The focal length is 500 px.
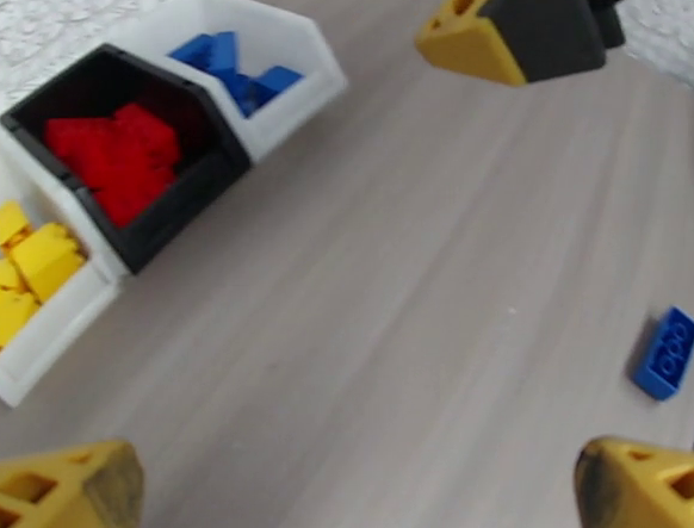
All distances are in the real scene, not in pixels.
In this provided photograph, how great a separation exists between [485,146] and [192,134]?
24.5 cm

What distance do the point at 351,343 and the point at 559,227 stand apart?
0.192 metres

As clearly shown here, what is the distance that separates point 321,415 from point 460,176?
0.721 ft

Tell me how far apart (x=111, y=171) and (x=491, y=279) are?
294 millimetres

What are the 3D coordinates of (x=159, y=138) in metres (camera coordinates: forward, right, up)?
(0.355, -0.145, 0.095)

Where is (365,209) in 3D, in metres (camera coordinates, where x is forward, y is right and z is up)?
(0.367, 0.014, 0.040)

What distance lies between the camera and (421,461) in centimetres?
26.6

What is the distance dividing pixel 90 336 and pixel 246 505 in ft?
0.498

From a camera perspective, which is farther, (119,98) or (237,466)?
(119,98)

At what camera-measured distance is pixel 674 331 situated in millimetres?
294

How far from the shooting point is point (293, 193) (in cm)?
37.2

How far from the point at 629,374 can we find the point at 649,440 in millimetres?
51

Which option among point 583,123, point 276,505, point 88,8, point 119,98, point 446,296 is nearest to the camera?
point 276,505

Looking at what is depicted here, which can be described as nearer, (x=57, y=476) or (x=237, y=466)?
(x=57, y=476)

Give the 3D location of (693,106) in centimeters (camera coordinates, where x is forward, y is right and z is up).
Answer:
(49.2, 44.6, 19.5)

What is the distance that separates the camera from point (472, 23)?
0.447ft

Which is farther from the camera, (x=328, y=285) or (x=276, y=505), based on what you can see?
(x=328, y=285)

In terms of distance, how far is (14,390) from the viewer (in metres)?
0.238

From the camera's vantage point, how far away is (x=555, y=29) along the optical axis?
13.5 cm

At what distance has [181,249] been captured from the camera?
1.115ft

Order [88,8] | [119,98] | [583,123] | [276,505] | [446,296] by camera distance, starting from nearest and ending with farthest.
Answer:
1. [276,505]
2. [446,296]
3. [119,98]
4. [583,123]
5. [88,8]

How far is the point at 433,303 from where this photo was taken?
32.5cm

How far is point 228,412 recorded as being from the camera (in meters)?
0.278
